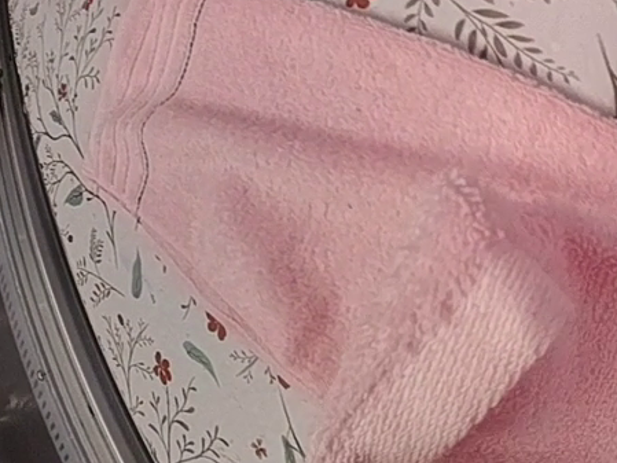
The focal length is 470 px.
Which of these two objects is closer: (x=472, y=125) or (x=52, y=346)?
(x=472, y=125)

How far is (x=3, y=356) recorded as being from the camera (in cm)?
45.2

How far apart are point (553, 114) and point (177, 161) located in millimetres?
182

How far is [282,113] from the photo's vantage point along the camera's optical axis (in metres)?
0.198

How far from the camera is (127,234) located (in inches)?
10.94

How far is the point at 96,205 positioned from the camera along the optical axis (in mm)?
300

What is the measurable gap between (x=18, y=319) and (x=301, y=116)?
0.382 metres

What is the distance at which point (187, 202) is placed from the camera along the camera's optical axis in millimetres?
236

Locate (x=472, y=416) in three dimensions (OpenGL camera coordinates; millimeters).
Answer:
(33, -38, -86)

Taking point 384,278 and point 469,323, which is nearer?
point 469,323

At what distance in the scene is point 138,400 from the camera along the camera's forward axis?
0.923 feet

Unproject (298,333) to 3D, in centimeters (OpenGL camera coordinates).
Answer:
(-0.4, -4.2, -19.3)

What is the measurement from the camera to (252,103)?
20.8cm

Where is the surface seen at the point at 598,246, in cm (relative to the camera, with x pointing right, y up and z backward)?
(9.1, -0.4, -12.7)

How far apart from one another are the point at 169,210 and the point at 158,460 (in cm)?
16.6

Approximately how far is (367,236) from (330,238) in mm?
16

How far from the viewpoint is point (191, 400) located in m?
0.248

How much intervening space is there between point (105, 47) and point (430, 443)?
1.052 feet

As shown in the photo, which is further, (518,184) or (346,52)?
(346,52)

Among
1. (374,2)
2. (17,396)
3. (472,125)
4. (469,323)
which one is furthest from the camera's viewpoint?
(17,396)

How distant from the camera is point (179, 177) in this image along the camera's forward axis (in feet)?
0.788

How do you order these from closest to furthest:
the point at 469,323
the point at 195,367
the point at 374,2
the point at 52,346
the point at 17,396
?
the point at 469,323
the point at 374,2
the point at 195,367
the point at 52,346
the point at 17,396

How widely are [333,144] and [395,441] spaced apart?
12.2cm
